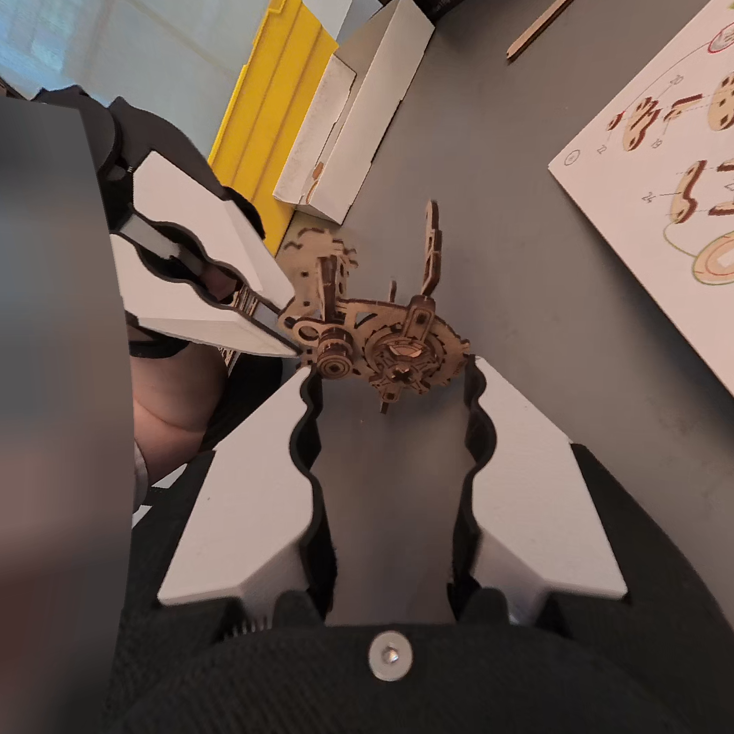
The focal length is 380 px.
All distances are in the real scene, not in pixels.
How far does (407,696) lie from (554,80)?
0.766 ft

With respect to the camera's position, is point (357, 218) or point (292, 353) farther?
point (357, 218)

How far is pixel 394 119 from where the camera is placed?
13.01 inches

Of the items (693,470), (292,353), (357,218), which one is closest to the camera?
(693,470)

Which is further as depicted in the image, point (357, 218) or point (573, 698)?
point (357, 218)

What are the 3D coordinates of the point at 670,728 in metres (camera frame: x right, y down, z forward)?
(0.035, 0.042, 0.038)

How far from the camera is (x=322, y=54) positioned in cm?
46.0

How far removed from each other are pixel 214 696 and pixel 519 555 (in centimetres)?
4.9

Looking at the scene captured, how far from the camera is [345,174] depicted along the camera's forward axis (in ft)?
1.098

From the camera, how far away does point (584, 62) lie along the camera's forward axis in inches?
6.55

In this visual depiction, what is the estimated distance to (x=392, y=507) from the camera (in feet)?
0.562

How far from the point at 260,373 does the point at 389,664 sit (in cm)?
32.8

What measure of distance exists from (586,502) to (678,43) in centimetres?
16.3

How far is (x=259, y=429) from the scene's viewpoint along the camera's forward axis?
99 millimetres

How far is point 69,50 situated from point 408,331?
121.85 inches

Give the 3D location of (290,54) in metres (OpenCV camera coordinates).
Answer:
(-0.080, -0.338, 0.447)

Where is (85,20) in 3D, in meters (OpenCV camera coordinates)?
(-1.446, -1.780, 2.235)

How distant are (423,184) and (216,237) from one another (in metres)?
0.146

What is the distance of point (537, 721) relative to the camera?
0.040 metres

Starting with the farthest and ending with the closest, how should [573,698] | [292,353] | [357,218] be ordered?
[357,218] → [292,353] → [573,698]

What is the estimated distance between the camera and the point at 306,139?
1.564 feet

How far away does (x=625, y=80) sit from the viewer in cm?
14.4
